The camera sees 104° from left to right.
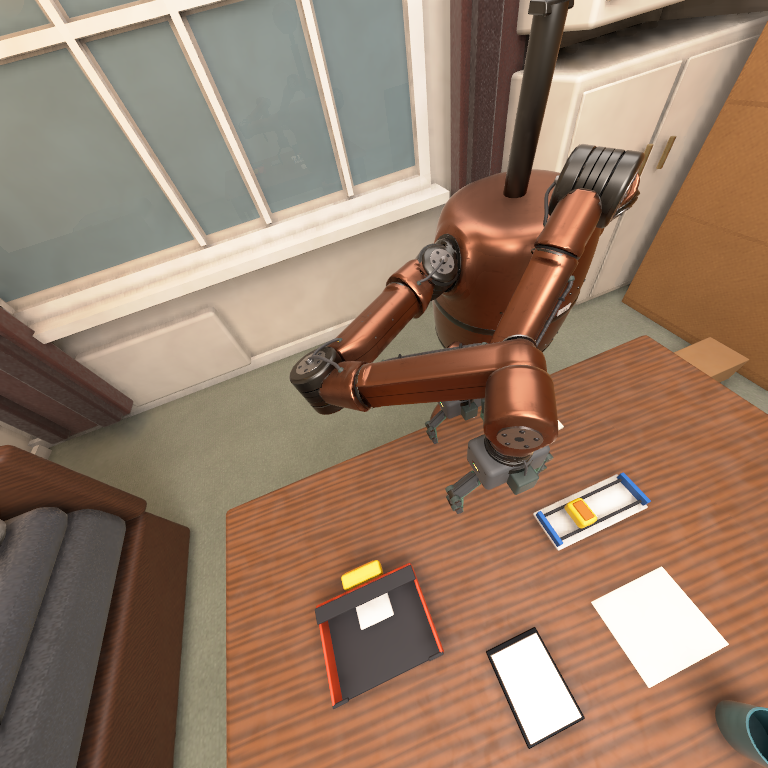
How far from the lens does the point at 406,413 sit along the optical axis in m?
1.893

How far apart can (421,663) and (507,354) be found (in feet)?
2.072

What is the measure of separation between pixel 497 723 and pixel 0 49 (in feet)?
8.054

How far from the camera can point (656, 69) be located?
4.081ft

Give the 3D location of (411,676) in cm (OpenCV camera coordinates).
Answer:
(5.4, 57.1, 58.4)

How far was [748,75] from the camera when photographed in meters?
1.250

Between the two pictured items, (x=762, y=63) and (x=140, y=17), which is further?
(x=762, y=63)

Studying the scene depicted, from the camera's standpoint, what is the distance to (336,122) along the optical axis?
1.531m

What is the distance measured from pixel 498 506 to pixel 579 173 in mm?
688

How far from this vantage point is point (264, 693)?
60.6 cm

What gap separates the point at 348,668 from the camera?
0.602m

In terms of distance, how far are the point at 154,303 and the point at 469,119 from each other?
1958mm

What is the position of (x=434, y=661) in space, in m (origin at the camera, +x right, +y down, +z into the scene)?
(0.100, 0.549, 0.592)

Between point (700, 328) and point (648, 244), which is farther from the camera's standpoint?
point (648, 244)

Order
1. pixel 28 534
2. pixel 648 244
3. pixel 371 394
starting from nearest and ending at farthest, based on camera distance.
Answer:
pixel 371 394
pixel 28 534
pixel 648 244

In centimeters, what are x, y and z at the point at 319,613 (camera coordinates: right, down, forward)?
(-13.4, 47.5, 62.0)

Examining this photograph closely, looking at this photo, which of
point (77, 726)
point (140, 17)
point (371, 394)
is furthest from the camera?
point (140, 17)

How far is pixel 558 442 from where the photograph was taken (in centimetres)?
81.9

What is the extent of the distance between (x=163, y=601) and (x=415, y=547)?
1.327m

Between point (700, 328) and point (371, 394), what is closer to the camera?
point (371, 394)

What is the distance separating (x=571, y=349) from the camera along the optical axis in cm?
197.7

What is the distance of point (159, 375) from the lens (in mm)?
2139

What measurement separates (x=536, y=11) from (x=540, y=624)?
108.4cm
